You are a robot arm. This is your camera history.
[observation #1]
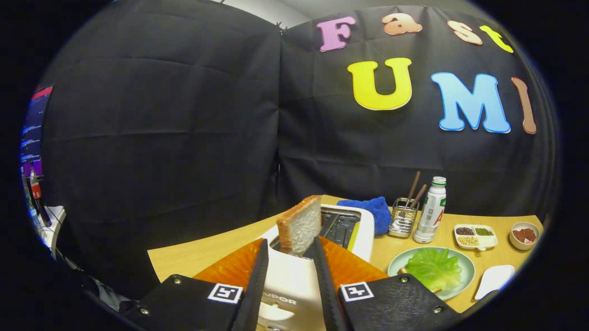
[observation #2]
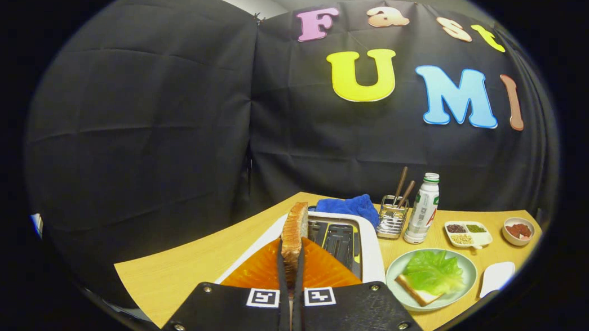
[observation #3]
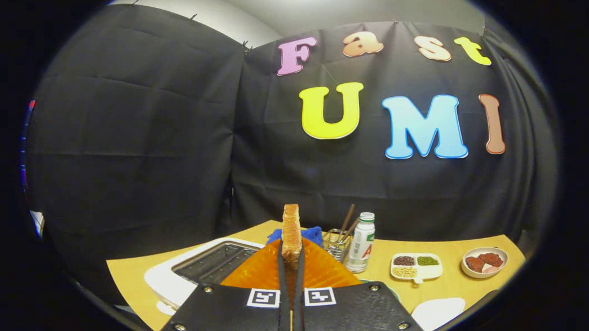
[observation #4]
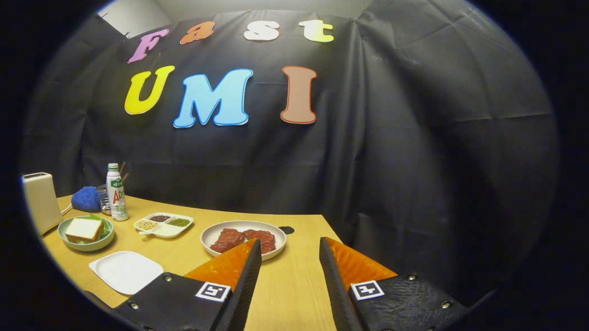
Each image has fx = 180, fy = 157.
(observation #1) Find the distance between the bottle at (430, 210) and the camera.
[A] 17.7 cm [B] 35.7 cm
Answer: B
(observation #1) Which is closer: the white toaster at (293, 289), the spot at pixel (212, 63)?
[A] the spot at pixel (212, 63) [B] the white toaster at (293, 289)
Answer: B
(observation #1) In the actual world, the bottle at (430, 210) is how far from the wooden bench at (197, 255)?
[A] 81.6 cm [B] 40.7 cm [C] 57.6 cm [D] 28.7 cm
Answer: C
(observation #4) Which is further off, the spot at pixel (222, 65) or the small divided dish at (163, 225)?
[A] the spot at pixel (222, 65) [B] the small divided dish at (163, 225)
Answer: A
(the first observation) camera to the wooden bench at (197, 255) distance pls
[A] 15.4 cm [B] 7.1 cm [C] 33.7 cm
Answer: C
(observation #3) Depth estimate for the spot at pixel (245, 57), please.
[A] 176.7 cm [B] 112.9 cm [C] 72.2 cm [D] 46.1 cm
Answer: B
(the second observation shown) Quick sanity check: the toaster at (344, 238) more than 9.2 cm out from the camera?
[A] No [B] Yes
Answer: B
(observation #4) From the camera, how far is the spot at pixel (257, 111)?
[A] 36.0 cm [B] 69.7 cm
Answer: B
